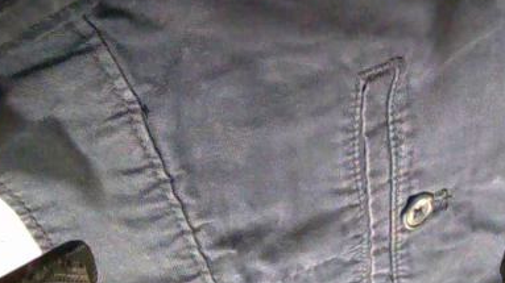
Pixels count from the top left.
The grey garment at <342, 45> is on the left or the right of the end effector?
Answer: right
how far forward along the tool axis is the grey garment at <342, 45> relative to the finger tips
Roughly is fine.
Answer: 4 cm
